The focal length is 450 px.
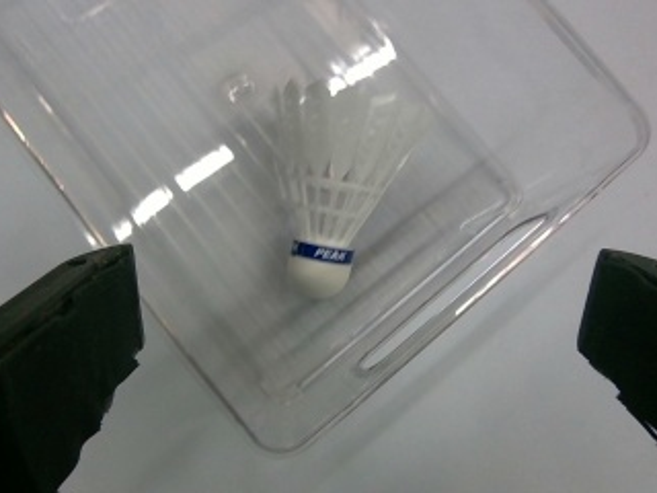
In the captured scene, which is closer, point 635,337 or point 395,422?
point 635,337

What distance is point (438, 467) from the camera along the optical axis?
0.642 ft

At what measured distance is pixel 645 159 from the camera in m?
0.229

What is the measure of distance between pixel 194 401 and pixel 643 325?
16.5cm

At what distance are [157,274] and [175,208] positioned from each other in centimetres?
3.0

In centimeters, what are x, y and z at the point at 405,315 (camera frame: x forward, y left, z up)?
(20.3, -3.5, -3.1)

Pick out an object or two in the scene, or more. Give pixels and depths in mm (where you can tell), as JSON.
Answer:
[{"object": "clear tray", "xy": [540, 93]}, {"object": "shuttlecock", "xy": [331, 202], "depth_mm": 171}]

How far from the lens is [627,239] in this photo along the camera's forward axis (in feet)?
0.727

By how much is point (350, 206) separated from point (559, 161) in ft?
0.396

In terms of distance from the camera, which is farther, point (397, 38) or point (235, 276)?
point (397, 38)

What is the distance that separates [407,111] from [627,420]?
178 mm

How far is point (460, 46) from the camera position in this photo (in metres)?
0.226

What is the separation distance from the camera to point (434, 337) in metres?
0.203

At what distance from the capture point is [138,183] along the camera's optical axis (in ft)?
0.648

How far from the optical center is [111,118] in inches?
7.88

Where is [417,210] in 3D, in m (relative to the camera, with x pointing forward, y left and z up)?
(0.210, -0.042, 0.017)

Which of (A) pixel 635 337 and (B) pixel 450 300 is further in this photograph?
(B) pixel 450 300

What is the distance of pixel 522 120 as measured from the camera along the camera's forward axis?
0.224 metres
